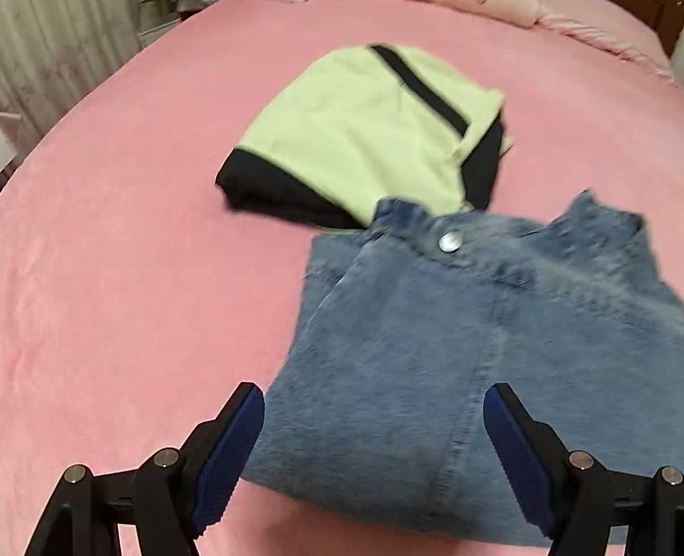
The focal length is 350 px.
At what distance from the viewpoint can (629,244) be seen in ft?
0.951

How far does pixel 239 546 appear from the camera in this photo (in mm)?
189

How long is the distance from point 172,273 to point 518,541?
1.239ft

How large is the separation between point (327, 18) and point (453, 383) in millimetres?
871

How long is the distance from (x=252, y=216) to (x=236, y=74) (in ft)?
1.222

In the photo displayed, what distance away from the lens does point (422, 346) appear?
25.7 cm

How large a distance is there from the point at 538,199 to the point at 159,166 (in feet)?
1.566

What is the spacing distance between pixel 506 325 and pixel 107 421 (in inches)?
14.12

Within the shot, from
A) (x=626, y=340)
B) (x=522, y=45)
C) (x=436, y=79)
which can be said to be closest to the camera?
(x=626, y=340)

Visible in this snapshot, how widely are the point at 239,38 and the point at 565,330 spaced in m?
0.850

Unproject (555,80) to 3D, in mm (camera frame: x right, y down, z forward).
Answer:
(437, -430, 549)

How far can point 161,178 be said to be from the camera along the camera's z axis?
1.286 ft

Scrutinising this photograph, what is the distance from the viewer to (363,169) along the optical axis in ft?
1.069

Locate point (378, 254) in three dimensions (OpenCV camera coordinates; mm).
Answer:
(30, -19, 290)

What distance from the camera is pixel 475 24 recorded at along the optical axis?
0.709 meters

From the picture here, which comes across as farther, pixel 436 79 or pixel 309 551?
pixel 436 79

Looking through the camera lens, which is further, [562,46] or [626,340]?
[562,46]

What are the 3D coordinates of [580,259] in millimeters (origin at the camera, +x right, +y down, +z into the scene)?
(242, -23, 297)

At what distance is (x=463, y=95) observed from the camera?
1.191ft

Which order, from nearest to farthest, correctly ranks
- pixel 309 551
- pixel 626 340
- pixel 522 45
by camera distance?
pixel 309 551, pixel 626 340, pixel 522 45

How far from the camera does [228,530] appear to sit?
19.5cm

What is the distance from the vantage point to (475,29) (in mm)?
680
